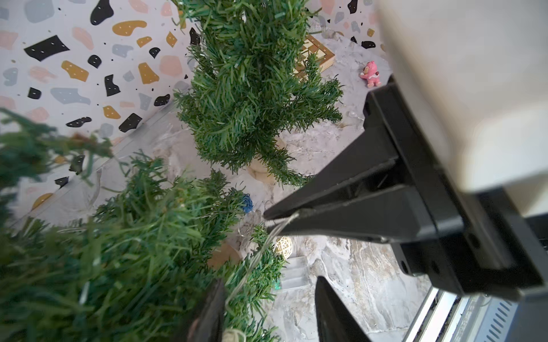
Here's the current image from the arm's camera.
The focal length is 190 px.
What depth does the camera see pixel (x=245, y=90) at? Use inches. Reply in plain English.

Along the camera's viewing axis, pixel (x=245, y=90) is 8.5 inches out.

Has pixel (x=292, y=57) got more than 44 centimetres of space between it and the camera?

No

